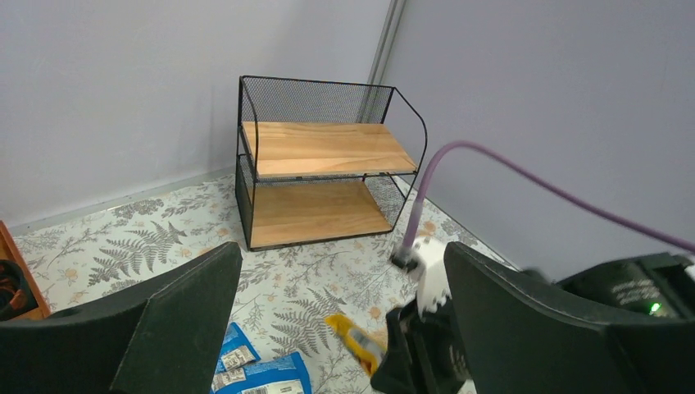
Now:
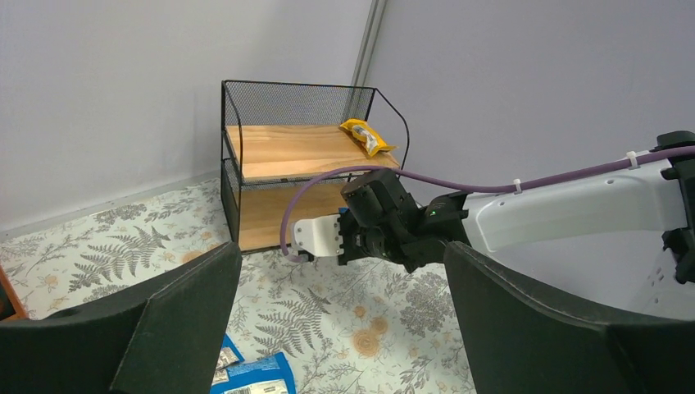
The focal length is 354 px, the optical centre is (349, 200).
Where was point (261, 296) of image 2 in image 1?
[276, 295]
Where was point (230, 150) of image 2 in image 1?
[246, 146]
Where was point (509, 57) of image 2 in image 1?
[532, 56]
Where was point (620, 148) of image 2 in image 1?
[650, 150]
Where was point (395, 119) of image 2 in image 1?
[413, 118]
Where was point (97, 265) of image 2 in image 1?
[115, 260]
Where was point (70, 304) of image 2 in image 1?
[89, 298]
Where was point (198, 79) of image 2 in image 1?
[217, 75]
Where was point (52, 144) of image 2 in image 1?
[74, 138]
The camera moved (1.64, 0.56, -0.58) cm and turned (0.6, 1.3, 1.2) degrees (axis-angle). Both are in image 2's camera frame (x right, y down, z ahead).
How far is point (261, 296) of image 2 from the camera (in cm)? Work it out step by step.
In image 1: (276, 295)
Lens distortion: small
Corrected for the turn = (276, 295) rotated by (-0.6, -1.3, -1.2) degrees = (269, 301)
Parallax in x = 269 - 261 = 8 px, too small to triangulate
Depth by eye: about 56.8 cm
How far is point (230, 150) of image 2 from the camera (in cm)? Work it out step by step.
In image 1: (246, 146)
Lens distortion: small
Corrected for the turn = (246, 146) rotated by (-0.6, -1.3, -1.2) degrees = (236, 152)
Parallax in x = 236 - 230 = 6 px, too small to triangulate
Depth by eye: about 57.7 cm
